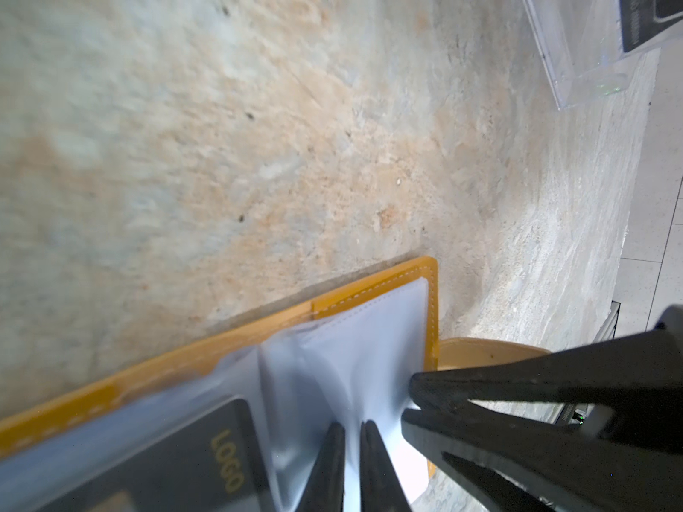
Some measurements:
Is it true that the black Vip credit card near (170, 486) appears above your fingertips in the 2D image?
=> No.
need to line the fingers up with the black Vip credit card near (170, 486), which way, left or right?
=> Left, that's it.
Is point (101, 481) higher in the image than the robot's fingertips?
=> No.
